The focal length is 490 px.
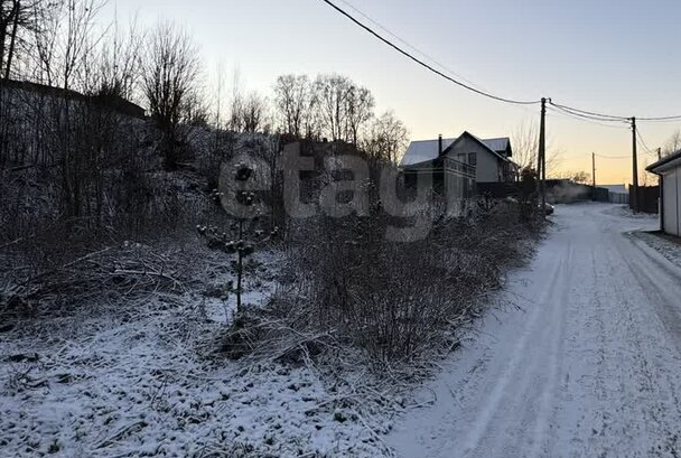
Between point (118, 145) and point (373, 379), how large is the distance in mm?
8468

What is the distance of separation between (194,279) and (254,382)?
3293 mm

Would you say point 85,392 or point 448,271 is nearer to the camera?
point 85,392

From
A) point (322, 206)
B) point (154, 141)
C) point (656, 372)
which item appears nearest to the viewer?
point (656, 372)

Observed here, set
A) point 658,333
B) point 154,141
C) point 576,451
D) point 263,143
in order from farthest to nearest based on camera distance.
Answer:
1. point 263,143
2. point 154,141
3. point 658,333
4. point 576,451

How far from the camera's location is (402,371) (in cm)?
500

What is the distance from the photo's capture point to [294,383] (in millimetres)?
4525

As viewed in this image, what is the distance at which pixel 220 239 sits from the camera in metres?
7.34

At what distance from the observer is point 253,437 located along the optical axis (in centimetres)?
364

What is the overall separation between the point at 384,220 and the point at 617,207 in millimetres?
40876

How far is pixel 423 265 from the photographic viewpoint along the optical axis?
6.22 m

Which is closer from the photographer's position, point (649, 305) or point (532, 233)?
point (649, 305)

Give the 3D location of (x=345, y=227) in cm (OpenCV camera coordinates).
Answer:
(8, -2, 750)

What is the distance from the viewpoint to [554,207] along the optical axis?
133 feet

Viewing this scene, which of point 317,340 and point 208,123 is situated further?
point 208,123

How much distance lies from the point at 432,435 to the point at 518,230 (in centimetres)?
1408

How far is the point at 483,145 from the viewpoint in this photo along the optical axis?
137ft

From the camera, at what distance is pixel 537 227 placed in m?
20.6

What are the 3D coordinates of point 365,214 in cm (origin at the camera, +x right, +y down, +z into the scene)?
(40, -23, 762)

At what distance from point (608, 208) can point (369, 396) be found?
1662 inches

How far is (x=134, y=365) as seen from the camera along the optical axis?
461cm

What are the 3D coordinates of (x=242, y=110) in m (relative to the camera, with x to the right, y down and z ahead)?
(-4.41, -5.36, 21.93)

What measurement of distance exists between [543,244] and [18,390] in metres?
16.2
